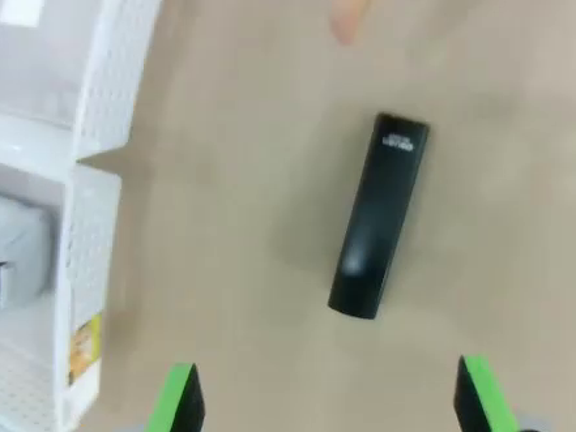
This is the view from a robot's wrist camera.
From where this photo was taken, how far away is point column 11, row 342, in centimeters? 37.8 cm
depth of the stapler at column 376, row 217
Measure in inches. 9.6 in
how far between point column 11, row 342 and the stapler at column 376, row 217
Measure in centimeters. 35.1 cm
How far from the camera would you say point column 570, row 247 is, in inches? 10.3 in
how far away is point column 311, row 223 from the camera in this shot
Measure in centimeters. 29.8 cm
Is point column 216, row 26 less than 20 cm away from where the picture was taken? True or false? False
